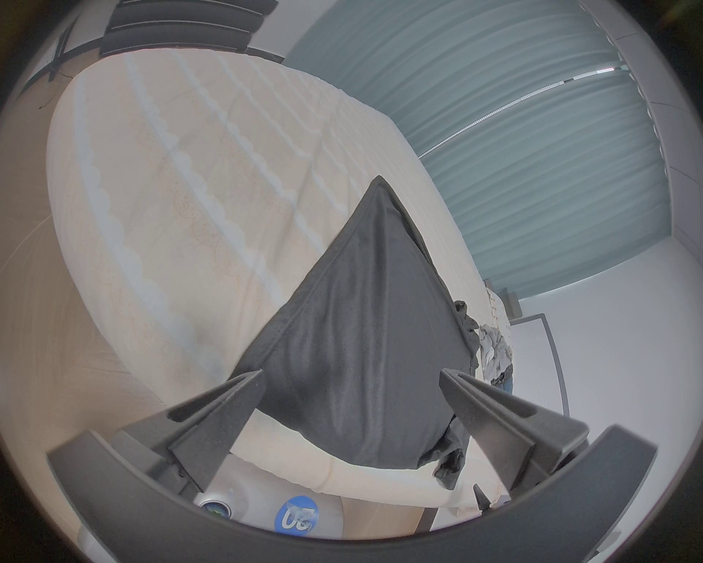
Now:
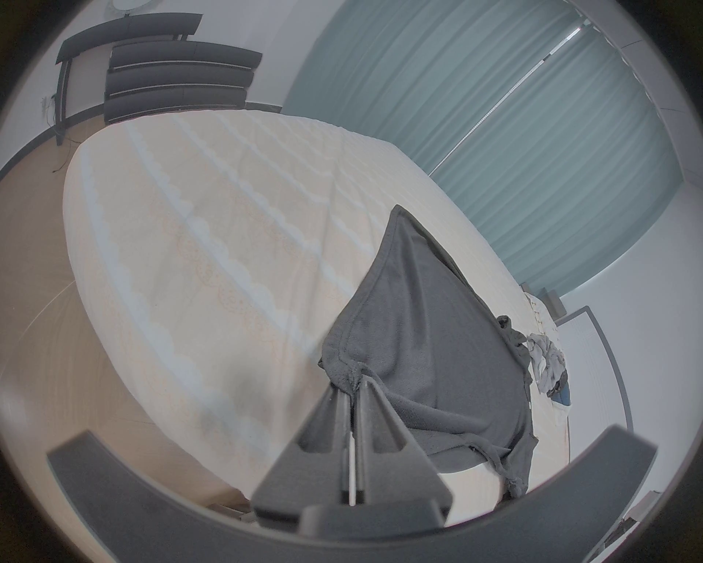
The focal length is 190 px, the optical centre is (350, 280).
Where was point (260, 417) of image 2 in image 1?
[218, 346]
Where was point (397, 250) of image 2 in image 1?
[370, 216]
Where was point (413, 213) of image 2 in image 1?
[393, 187]
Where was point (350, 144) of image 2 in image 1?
[346, 108]
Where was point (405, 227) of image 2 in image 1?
[382, 198]
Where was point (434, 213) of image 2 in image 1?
[414, 192]
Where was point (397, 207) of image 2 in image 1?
[378, 177]
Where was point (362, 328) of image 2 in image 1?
[324, 279]
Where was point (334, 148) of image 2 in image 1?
[328, 108]
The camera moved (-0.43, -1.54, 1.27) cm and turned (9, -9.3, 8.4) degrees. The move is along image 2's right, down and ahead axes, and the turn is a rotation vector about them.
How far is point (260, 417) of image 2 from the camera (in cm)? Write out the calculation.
In image 1: (218, 346)
Lens distortion: too large to triangulate
Depth ≈ 10.0 cm
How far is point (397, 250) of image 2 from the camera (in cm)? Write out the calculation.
In image 1: (370, 216)
Lens distortion: small
With the camera's turn undone = (370, 216) rotated by (-9, 9.3, -8.4) degrees = (393, 242)
Shift in y = 242 - 250 = -8 px, too small to triangulate
Depth ≈ 28.5 cm
